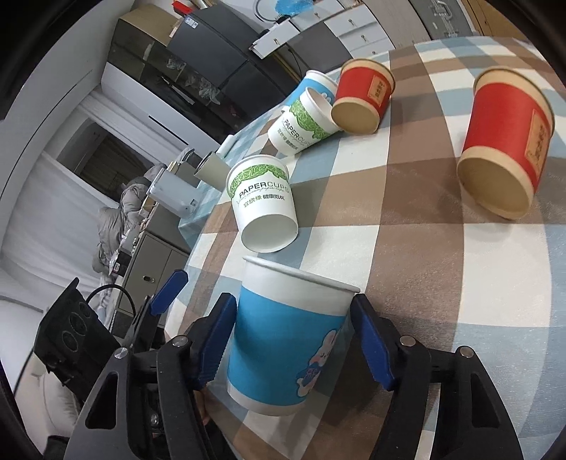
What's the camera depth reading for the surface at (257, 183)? Somewhere near 201mm.
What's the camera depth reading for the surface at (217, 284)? Somewhere near 277mm.
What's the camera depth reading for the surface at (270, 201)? Somewhere near 190mm.
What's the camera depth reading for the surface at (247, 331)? Somewhere near 100mm.
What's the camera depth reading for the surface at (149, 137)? Somewhere near 2514mm.
